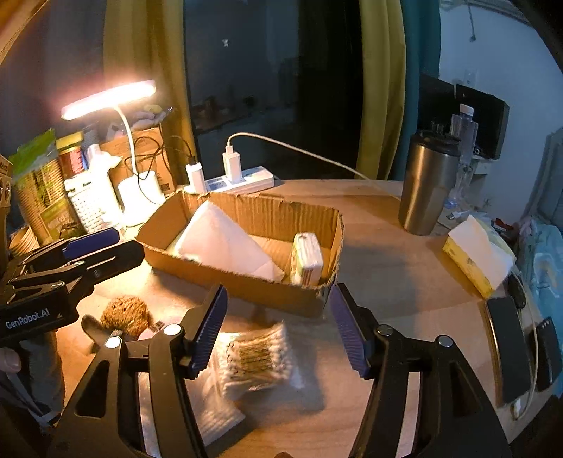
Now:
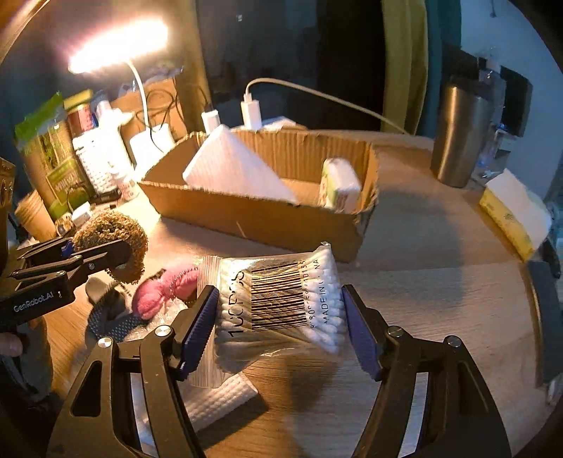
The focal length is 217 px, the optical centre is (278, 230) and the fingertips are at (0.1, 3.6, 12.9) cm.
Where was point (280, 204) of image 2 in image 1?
[257, 280]
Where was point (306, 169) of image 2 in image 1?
[281, 230]
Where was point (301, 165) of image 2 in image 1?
[277, 226]
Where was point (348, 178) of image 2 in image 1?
[313, 256]
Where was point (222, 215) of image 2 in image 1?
[209, 278]
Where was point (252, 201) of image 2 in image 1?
[234, 276]
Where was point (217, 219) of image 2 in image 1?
[205, 279]
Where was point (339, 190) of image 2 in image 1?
[305, 267]
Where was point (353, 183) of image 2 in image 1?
[317, 259]
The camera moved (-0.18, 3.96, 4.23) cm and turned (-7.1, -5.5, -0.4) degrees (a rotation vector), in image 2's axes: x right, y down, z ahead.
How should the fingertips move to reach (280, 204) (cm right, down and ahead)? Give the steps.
Match in image 1: (257, 280)
Lens distortion: small
Corrected for the turn = (257, 280) rotated by (7.1, 5.5, 0.4) degrees = (278, 252)
Shift in y = 252 − 204 = 48 px
Pixels from centre = 252 − 230 = 22 px
Depth = (focal length × move down − pixels from centre × move ahead) / shift = (217 × 3.96 − 22 × 4.23) / 48 = (859.32 − 93.06) / 48 = 766.26 / 48 = 16.0 cm
Right of the camera = (x − centre x) × depth / focal length = (280 − 278) × 16.0 / 217 = 0.1 cm
Down from the camera = (y − centre y) × depth / focal length = (204 − 230) × 16.0 / 217 = -1.9 cm
From the fingertips = (right, down, depth) − fingertips = (0.1, -1.9, 16.0) − (0.1, 3.6, 12.9) = (0.0, -5.5, 3.1) cm
Is that point where the fingertips would close? no
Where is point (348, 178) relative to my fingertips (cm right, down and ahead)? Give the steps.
Match in image 1: (313, 256)
Lens distortion: small
Corrected for the turn = (313, 256) rotated by (7.1, 5.5, 0.4) degrees = (334, 230)
Shift in y = 230 − 178 = 52 px
Pixels from centre = 230 − 230 = 0 px
Depth = (focal length × move down − pixels from centre × move ahead) / shift = (217 × 3.96 − 0 × 4.23) / 52 = (859.32 − 0) / 52 = 859.32 / 52 = 16.5 cm
Right of the camera ≈ 5.6 cm
Down from the camera ≈ -4.2 cm
From the fingertips = (right, down, depth) − fingertips = (5.6, -4.2, 16.5) − (0.1, 3.6, 12.9) = (5.5, -7.8, 3.6) cm
Is that point where the fingertips would close? no
